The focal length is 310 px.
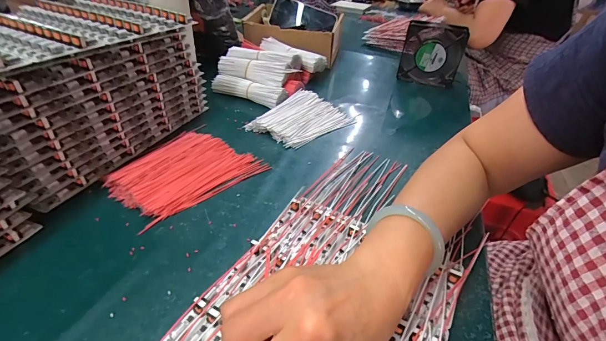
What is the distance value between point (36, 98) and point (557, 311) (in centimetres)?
47.8

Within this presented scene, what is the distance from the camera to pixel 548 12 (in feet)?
3.05

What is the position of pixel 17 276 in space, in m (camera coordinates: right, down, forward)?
(-0.256, 0.095, 0.281)

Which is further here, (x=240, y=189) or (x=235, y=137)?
(x=235, y=137)

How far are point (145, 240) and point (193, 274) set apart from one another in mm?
71

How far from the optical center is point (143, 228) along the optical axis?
338mm

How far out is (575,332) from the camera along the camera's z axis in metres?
0.20

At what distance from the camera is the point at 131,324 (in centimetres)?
25.8

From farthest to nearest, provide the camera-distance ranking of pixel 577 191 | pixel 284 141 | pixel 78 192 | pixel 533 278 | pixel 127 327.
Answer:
pixel 284 141 → pixel 78 192 → pixel 533 278 → pixel 127 327 → pixel 577 191

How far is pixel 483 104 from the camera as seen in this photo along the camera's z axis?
1090mm

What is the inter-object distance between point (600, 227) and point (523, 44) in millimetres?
1080

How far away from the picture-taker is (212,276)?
297 mm

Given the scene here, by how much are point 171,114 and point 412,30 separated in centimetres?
51.0

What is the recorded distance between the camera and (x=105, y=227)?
331 millimetres

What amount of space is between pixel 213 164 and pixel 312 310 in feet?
0.94

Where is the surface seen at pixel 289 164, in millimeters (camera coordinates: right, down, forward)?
(-20, -8, 453)

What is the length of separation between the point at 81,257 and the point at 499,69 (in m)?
1.23

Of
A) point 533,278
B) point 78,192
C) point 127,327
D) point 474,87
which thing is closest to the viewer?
point 127,327

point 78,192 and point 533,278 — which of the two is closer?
point 533,278

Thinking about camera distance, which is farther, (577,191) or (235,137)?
(235,137)

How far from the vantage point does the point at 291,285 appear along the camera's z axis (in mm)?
194

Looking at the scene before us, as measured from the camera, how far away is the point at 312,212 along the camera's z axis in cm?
35.4

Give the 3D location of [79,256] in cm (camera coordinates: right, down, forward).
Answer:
(-21.6, 8.3, 30.2)
